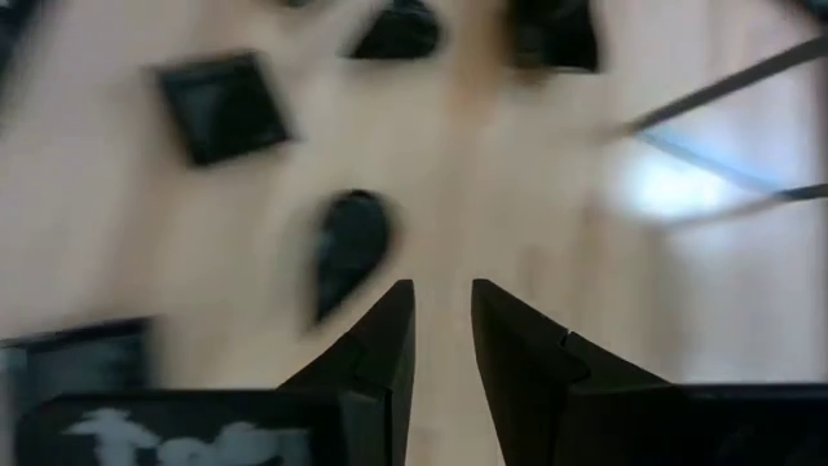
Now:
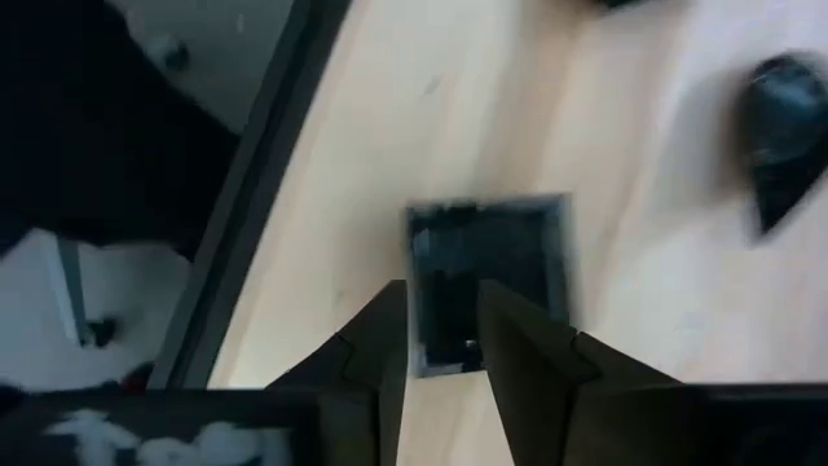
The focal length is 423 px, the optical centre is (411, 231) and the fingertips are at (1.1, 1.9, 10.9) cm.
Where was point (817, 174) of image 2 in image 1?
[359, 279]
